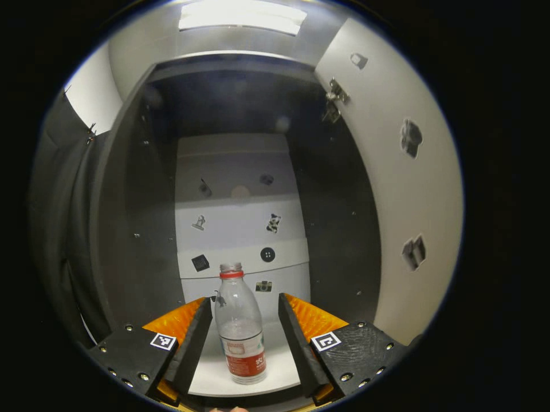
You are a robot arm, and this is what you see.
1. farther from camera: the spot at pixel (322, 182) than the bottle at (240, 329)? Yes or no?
Yes.
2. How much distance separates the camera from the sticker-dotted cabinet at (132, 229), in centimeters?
~17.8 centimeters.
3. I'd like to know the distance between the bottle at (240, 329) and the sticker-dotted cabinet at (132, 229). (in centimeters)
~19.3 centimeters.
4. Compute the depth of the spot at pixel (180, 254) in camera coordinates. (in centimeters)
~38.3 centimeters.
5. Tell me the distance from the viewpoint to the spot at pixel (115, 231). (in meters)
~0.137 meters.
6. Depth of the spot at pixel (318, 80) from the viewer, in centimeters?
~29.6 centimeters.
